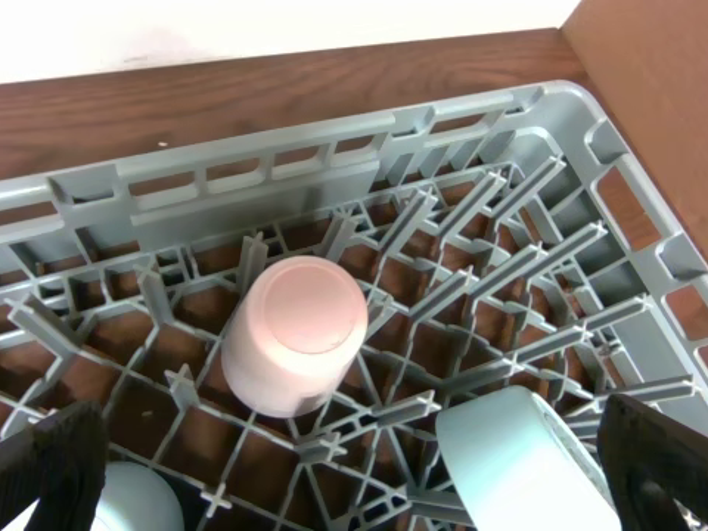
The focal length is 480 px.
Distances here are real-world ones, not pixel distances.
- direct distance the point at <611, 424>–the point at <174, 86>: 15 inches
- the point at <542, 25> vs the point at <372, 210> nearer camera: The point at <372, 210>
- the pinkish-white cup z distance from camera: 8 inches
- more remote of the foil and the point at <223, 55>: Not in this picture
